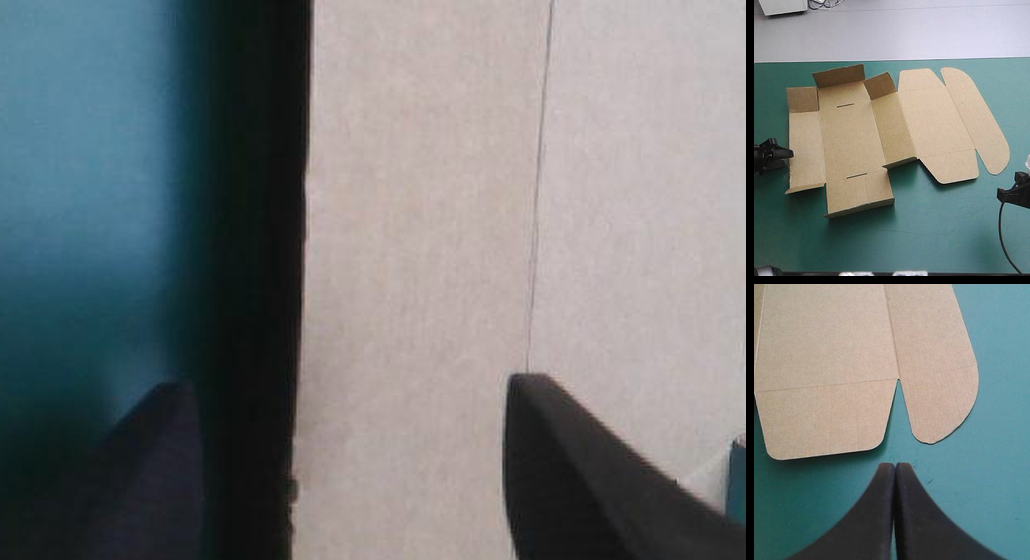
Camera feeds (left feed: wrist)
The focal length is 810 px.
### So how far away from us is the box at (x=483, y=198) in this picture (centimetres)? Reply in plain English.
From the lens, the box at (x=483, y=198) is about 19.2 centimetres away.

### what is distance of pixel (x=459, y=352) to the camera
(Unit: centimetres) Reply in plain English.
Pixel (x=459, y=352) appears at a camera distance of 19.5 centimetres.

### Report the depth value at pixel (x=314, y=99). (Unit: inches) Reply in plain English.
The camera sees pixel (x=314, y=99) at a depth of 5.6 inches.

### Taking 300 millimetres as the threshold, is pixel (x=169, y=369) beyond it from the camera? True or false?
False

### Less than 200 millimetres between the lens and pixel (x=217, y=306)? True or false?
True

